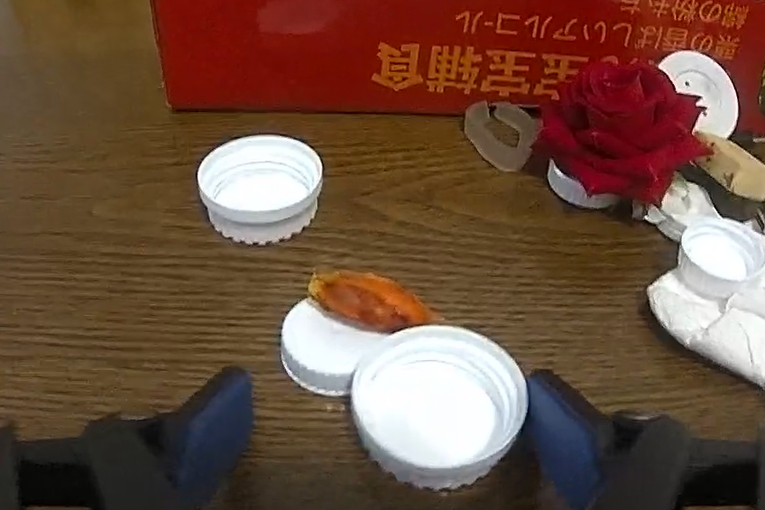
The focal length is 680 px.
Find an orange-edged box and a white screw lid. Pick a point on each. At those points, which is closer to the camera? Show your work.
Orange-edged box: pixel (257, 28), depth ≈ 24.5 cm
White screw lid: pixel (322, 349), depth ≈ 16.8 cm
Depths: 16.8 < 24.5
Closer: white screw lid
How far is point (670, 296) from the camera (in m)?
0.188
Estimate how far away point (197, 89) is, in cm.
26.3
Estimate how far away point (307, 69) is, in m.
0.258
